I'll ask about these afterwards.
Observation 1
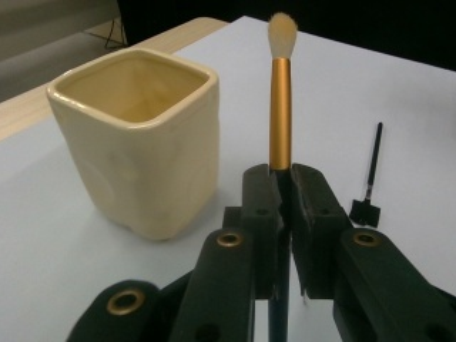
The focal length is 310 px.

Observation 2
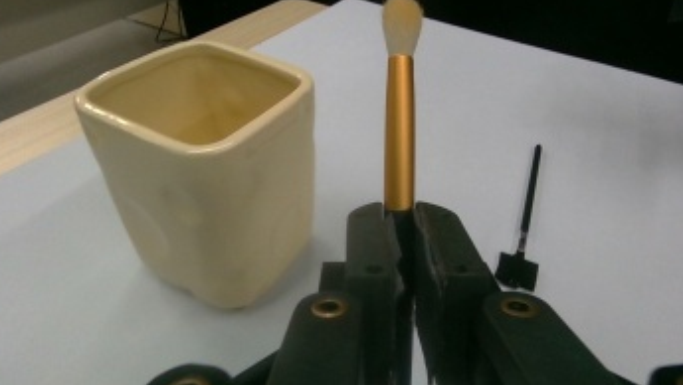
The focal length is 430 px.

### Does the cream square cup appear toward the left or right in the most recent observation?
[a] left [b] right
a

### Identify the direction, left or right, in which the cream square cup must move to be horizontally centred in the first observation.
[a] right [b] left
a

